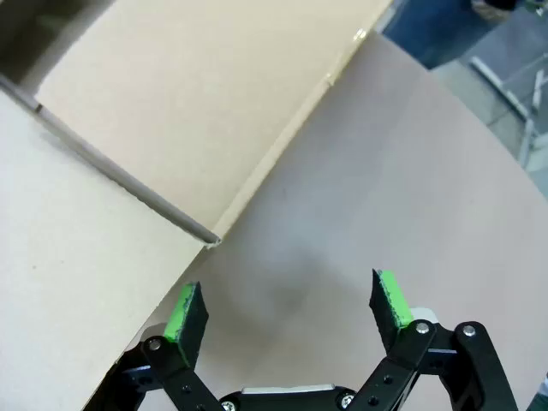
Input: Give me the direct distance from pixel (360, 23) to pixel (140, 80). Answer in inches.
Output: 5.1
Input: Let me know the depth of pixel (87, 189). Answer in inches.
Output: 5.2
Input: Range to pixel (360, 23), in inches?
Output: 6.3
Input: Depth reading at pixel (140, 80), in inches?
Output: 5.5
